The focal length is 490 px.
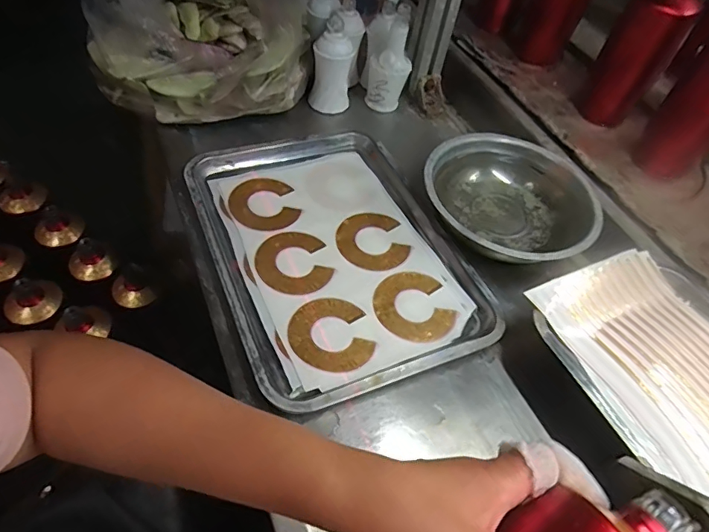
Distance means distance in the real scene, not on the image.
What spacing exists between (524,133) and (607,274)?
0.278 meters

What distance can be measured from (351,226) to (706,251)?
42.5 cm

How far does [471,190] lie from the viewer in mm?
626

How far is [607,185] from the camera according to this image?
63.9 centimetres

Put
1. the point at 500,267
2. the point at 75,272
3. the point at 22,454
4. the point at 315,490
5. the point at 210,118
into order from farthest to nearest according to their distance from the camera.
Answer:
1. the point at 75,272
2. the point at 210,118
3. the point at 500,267
4. the point at 22,454
5. the point at 315,490

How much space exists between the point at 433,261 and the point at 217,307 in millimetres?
243

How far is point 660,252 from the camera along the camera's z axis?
55.9cm

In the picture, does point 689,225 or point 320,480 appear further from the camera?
point 689,225

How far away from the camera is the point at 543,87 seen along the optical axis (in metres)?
0.787

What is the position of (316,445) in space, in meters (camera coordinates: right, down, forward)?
(-0.019, 0.089, 0.242)

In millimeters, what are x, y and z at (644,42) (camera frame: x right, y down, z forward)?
(377, -291, 653)

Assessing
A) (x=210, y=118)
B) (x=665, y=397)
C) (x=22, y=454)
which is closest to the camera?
(x=22, y=454)

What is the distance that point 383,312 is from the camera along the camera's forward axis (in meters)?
0.500

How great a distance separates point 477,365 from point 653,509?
220mm

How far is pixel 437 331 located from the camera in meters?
0.492

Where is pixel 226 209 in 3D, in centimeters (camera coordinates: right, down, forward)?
(-14.8, -6.5, 55.3)

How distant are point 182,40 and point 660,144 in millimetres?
629

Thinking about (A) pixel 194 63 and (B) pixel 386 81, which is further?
(B) pixel 386 81

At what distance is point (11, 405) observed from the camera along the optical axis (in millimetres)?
255

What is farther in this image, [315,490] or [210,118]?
[210,118]

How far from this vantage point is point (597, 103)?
727 millimetres

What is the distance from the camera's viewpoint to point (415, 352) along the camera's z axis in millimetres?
471

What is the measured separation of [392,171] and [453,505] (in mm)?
469
